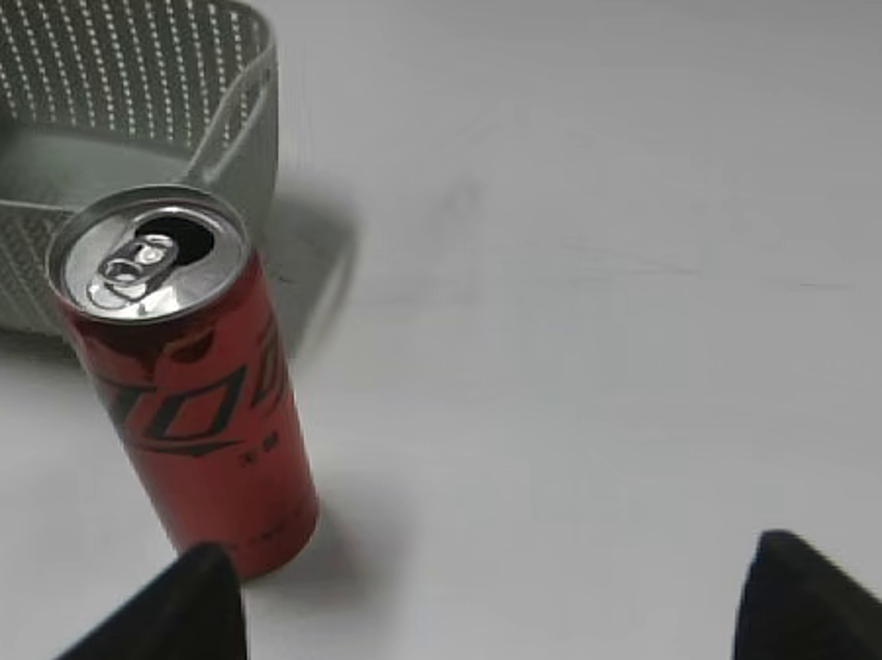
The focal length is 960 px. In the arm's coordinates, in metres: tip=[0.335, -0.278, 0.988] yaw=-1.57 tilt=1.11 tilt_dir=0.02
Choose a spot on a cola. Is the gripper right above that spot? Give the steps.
Cola: at (189, 375)
Spot straight below the gripper: below the picture
Gap right in the picture ≈ -0.084 m
Gap up in the picture ≈ 0.120 m
Picture right, in the arm's axes = (cos(yaw), sin(yaw)) = (cos(-1.57), sin(-1.57)) = (0.001, -1.000)
Picture up, in the arm's axes = (-sin(yaw), cos(yaw)) = (1.000, 0.001)
Move = gap right × picture right + gap up × picture up = -0.084 × (0.001, -1.000) + 0.120 × (1.000, 0.001) = (0.120, 0.084) m
New position = tip + move = (0.335, -0.278) + (0.120, 0.084) = (0.455, -0.194) m
Distance to move = √(0.120² + 0.084²) = 0.146 m
Lined up (within 0.02 m)? 0.146 ≥ 0.02, so no
